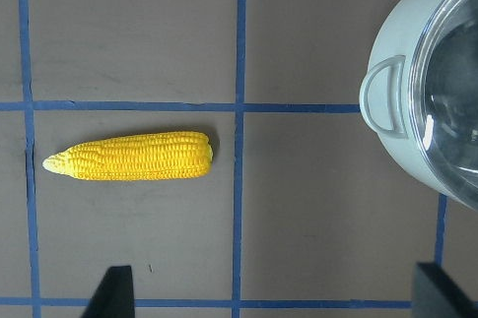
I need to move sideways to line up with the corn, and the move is 121 millimetres to the left.
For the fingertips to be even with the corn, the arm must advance 319 millimetres.
